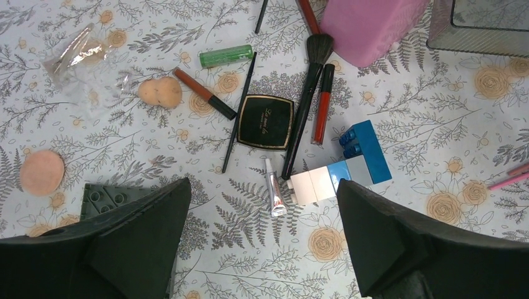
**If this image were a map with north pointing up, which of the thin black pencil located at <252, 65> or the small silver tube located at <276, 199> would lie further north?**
the thin black pencil

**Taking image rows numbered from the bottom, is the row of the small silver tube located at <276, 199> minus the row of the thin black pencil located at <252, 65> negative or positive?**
negative

